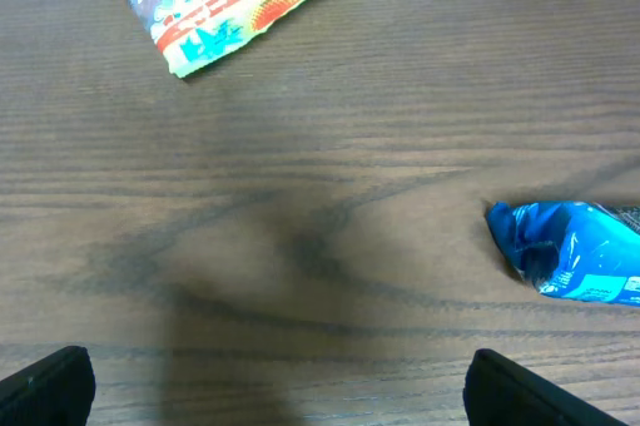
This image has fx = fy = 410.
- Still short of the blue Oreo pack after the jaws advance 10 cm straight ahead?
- No.
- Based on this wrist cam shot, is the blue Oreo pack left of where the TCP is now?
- No.
